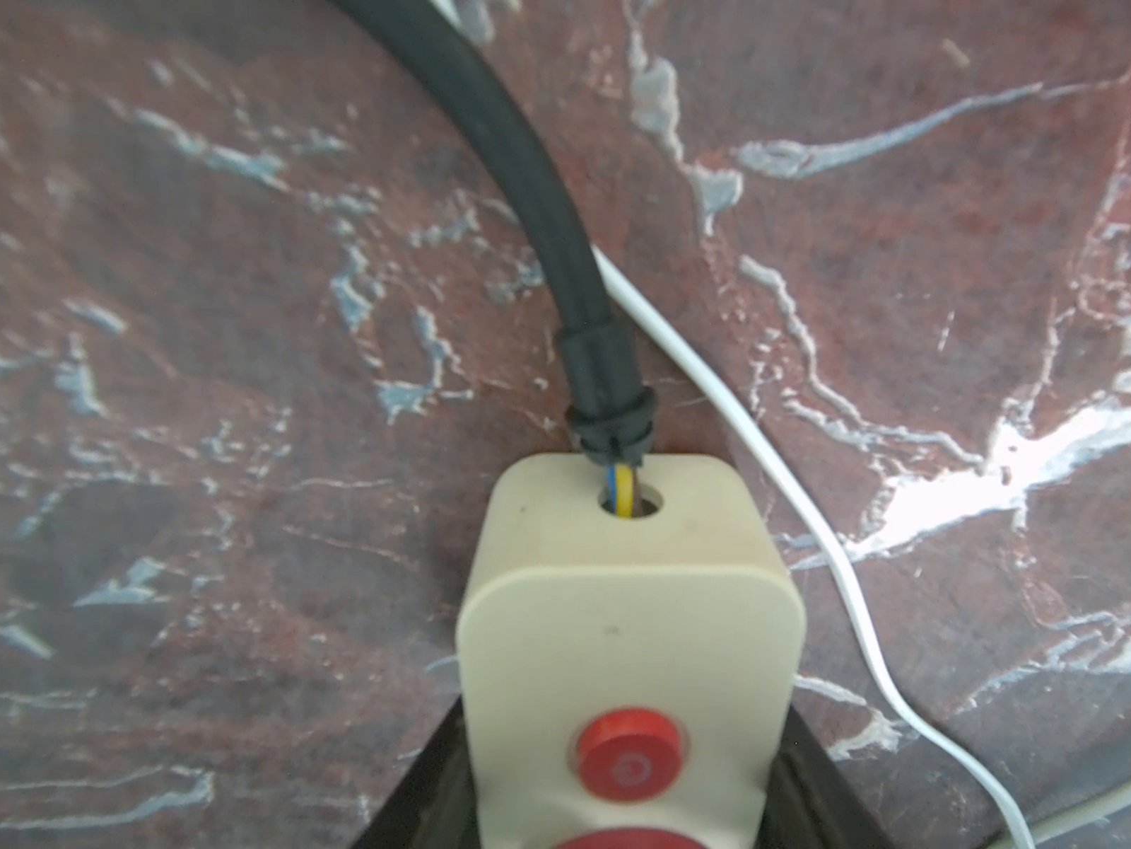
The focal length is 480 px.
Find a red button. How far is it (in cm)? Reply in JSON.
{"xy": [627, 751], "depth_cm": 6.6}
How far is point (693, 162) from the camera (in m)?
0.07
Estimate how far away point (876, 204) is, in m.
0.07
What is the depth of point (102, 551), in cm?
8.0
